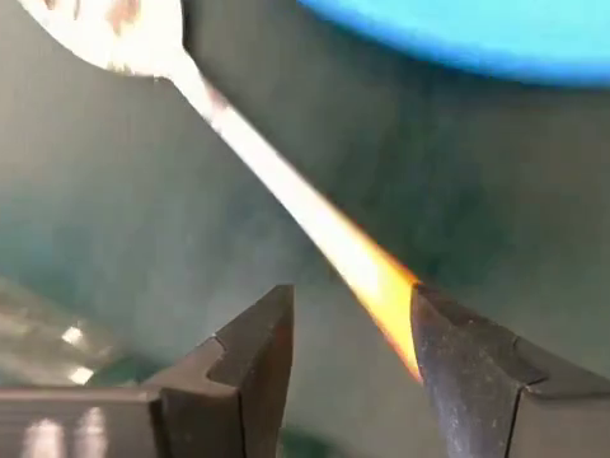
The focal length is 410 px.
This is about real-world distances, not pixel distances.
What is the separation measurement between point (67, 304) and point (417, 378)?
11.4 centimetres

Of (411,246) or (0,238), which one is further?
(0,238)

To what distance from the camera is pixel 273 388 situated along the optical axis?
3.10 inches

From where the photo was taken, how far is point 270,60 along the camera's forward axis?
0.109 metres

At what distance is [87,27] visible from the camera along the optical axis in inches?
4.56

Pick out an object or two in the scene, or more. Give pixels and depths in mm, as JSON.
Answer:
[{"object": "spoon", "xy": [278, 185], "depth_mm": 116}]

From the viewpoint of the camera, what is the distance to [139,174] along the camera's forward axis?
0.123 metres

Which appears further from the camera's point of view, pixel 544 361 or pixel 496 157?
pixel 496 157

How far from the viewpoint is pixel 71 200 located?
0.128 meters

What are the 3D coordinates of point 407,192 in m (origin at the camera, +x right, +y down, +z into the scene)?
(0.028, -0.010, 0.111)

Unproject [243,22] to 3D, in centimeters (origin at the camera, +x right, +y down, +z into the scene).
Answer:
(-1.6, -5.4, 10.8)

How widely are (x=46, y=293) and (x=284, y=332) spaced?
95 millimetres

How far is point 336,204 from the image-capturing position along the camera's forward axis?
0.115m

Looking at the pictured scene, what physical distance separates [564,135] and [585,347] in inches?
2.36

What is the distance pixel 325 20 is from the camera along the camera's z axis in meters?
0.105

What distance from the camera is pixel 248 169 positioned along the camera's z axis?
117 millimetres

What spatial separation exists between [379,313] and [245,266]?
4.1cm

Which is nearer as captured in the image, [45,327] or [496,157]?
[496,157]
